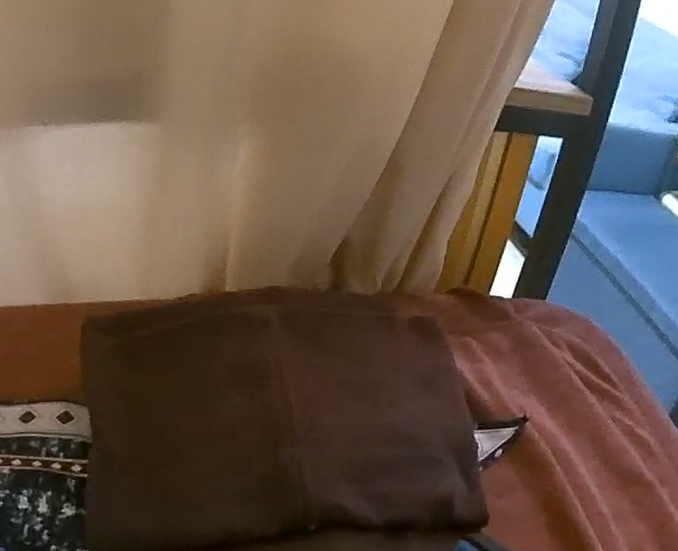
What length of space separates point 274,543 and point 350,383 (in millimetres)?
94

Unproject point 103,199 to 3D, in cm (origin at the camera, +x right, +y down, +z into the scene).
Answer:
(-14.0, -4.9, 40.3)

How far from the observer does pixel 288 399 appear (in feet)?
1.05

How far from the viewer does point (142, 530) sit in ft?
0.85

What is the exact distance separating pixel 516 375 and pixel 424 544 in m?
0.16

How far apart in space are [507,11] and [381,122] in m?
0.10

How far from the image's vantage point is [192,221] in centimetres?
42.8

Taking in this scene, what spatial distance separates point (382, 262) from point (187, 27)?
0.20 metres

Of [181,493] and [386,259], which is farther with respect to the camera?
[386,259]

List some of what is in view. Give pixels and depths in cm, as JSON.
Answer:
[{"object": "dark brown garment", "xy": [281, 437], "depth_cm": 30.3}, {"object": "cream curtain", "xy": [20, 28], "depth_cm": 32.5}]

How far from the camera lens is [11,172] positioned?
0.38 metres

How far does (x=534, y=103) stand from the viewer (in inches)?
20.92

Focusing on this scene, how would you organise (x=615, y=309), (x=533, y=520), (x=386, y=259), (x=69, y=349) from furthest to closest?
(x=615, y=309) → (x=386, y=259) → (x=69, y=349) → (x=533, y=520)

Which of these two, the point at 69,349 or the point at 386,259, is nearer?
the point at 69,349

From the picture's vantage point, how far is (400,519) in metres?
0.29

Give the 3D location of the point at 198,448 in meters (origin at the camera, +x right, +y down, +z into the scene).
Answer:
(-0.061, 0.076, 0.296)

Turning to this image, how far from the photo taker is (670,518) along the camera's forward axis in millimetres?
335

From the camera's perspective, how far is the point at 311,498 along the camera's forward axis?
27.9 cm
